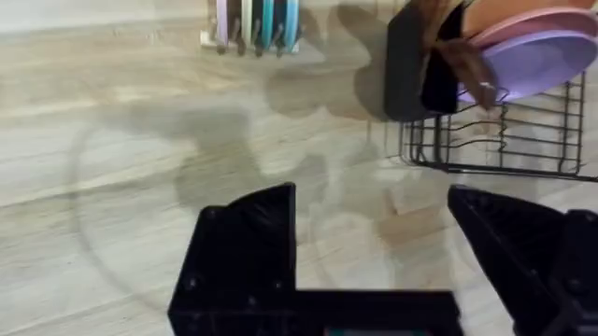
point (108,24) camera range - 40 cm
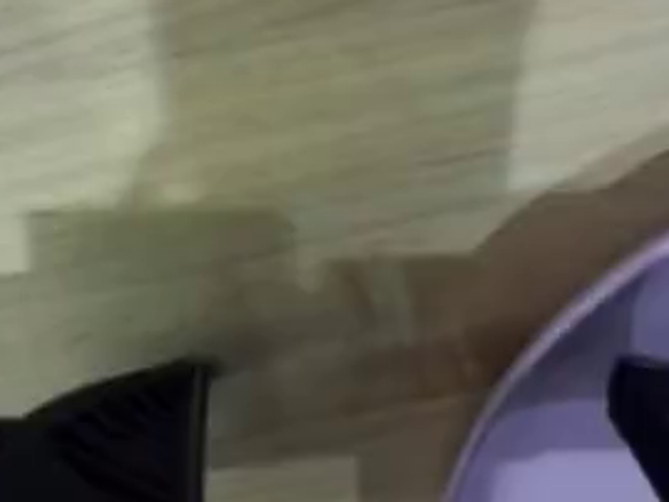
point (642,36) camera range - 19 cm
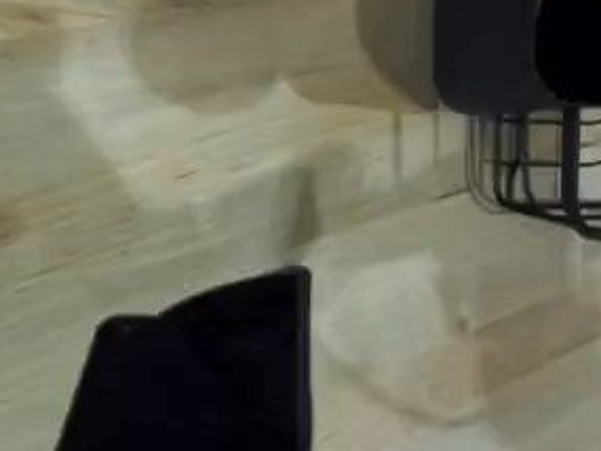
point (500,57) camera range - 37 cm
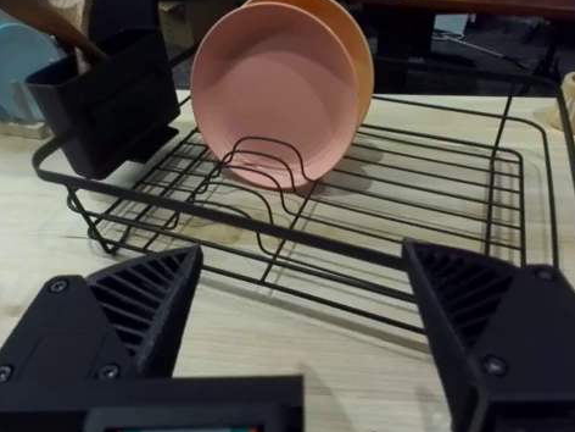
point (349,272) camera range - 38 cm
